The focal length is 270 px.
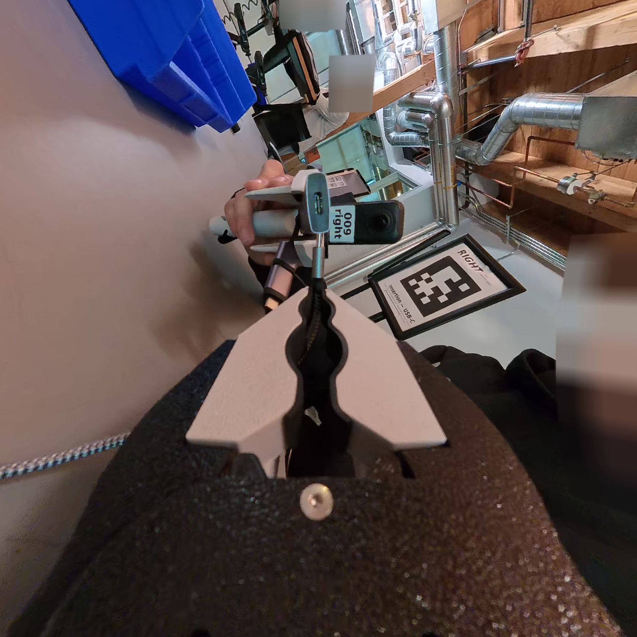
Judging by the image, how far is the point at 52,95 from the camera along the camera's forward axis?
167 mm

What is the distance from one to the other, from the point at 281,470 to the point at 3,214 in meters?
0.238

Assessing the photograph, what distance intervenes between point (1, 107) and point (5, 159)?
1.31 inches

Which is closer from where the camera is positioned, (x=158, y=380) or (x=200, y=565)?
(x=200, y=565)

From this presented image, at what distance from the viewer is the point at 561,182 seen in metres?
2.056

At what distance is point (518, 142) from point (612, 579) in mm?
4672

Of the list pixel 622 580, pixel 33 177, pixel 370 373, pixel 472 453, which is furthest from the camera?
pixel 622 580

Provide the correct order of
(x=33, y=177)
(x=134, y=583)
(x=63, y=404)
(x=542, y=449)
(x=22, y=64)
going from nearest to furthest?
(x=134, y=583), (x=63, y=404), (x=33, y=177), (x=22, y=64), (x=542, y=449)

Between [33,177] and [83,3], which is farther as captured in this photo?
[83,3]

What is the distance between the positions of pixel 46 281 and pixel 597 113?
2687 mm

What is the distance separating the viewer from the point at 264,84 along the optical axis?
1059 mm

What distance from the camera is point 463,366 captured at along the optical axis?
40.8cm

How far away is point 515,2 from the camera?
8.829ft

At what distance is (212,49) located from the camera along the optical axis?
15.03 inches

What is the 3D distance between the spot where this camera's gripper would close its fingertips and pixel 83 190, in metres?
0.153

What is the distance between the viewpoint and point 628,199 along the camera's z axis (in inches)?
88.45

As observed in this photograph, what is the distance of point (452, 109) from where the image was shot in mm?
2902

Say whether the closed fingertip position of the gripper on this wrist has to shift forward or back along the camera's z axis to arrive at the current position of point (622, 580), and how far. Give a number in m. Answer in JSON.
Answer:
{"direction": "forward", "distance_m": 0.052}

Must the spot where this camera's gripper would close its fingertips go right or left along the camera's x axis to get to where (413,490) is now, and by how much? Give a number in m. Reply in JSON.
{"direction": "right", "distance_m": 0.018}

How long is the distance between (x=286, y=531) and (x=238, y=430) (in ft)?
0.087

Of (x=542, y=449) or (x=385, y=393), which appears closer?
(x=385, y=393)

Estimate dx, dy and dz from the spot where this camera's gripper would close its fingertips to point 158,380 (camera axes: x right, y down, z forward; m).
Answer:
(-0.092, 0.050, 0.001)

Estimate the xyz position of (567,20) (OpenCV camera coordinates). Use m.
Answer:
(2.042, -2.439, 2.189)

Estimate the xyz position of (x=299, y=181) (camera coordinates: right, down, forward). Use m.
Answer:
(-0.012, -0.083, 0.162)

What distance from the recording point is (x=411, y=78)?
328.3 cm

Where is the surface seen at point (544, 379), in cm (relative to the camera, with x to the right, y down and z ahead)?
(27.9, 7.5, 33.0)

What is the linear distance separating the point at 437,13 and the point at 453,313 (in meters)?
3.576
